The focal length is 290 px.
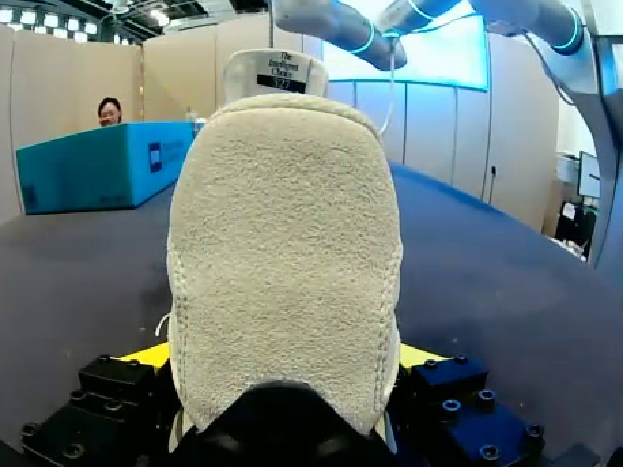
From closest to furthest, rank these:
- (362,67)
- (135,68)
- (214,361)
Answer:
(214,361)
(362,67)
(135,68)

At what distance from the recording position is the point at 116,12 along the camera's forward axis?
2.921 metres

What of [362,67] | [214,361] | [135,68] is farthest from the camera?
[135,68]

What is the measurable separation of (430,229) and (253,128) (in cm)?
32.2

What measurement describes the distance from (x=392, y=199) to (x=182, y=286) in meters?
0.072

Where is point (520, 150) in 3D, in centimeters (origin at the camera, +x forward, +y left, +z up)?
(200.2, -189.2, 72.7)

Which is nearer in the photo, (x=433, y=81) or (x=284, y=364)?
(x=284, y=364)

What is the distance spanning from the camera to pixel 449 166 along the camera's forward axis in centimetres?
209.8

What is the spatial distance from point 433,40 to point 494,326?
175.9 centimetres

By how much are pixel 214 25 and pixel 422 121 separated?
196.3 cm

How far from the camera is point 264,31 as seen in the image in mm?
1937

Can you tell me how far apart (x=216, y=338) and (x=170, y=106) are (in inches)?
110.09

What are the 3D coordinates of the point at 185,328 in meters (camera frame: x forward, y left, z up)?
(0.080, 0.039, -0.030)

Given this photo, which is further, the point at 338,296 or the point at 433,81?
the point at 433,81

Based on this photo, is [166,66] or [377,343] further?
[166,66]

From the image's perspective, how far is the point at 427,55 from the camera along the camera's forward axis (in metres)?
1.362

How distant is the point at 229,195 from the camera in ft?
0.268

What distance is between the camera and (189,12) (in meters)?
3.725

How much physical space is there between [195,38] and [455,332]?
9.254ft

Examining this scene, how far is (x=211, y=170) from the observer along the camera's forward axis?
0.267ft

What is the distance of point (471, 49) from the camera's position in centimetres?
123.8

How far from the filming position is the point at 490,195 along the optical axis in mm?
2199

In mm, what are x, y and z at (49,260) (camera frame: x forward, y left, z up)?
(221, 290, -31)
